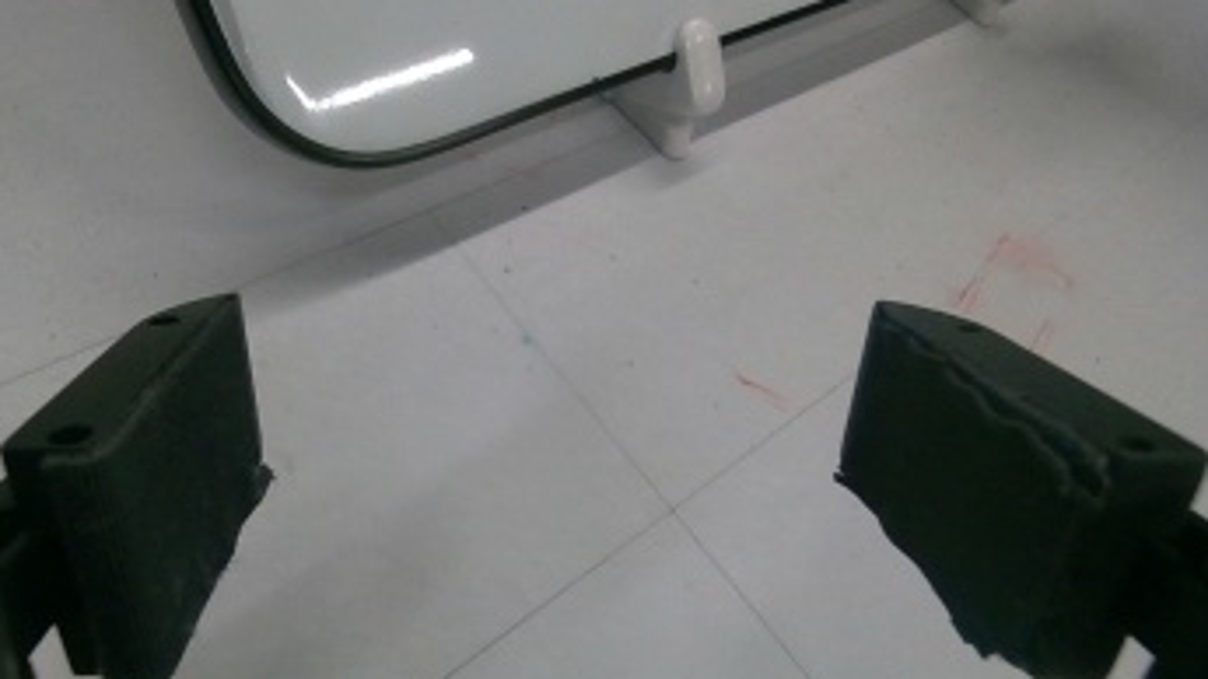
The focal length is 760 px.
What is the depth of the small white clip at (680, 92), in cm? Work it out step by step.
Real size ≈ 2.9 cm
Edges: (642, 131), (719, 54)
Apparent size = √((719 - 642)² + (131 - 54)²) = 109 px
Depth = focal length · real size / apparent size = 760 · 2.9 / 109 = 20.2 cm
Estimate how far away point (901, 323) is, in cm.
9.0
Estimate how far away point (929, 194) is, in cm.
23.2
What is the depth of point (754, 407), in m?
0.179
